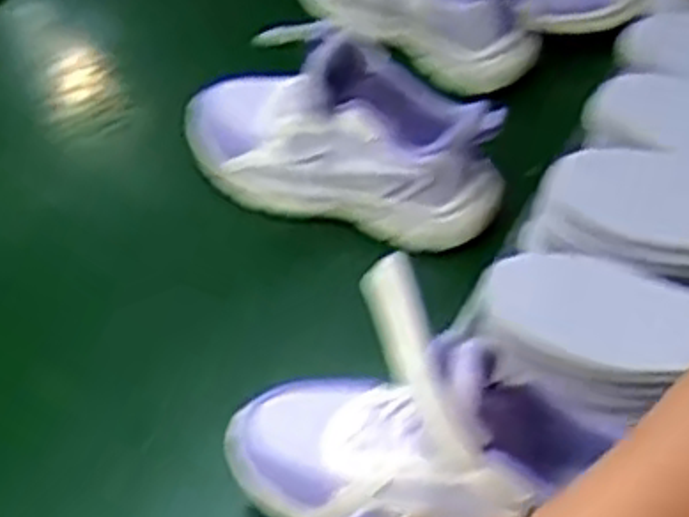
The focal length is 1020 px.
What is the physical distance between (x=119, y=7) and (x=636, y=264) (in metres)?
1.19

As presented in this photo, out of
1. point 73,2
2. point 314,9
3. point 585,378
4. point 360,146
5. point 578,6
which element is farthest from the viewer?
point 73,2

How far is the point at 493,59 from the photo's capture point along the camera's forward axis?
2.760 ft

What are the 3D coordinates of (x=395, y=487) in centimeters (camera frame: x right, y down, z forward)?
(2.6, 11.5, 51.4)

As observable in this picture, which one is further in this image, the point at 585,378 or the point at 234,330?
the point at 234,330

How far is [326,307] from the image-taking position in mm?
754

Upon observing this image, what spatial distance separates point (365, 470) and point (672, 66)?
0.41 metres

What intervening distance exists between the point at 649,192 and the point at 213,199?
12.65 inches

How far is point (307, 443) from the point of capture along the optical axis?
547 millimetres

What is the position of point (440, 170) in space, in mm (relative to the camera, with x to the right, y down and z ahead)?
(64, -59, 690)

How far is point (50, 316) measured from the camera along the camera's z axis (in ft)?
2.66

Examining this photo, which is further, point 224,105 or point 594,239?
point 224,105

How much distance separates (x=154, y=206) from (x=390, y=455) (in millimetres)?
360

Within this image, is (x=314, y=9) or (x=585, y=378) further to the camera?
(x=314, y=9)

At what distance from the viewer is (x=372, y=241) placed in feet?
2.47

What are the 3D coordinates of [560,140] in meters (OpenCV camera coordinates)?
(0.182, -0.099, 0.871)

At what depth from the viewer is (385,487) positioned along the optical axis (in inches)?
20.24

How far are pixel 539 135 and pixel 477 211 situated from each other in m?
0.20

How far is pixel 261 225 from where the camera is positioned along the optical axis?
0.77 metres

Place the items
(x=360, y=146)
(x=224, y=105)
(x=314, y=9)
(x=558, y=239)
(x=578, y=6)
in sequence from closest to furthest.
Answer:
(x=558, y=239) → (x=360, y=146) → (x=224, y=105) → (x=578, y=6) → (x=314, y=9)

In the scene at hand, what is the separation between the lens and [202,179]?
0.79m

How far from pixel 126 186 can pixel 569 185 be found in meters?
0.35

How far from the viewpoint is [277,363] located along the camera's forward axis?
78.6cm
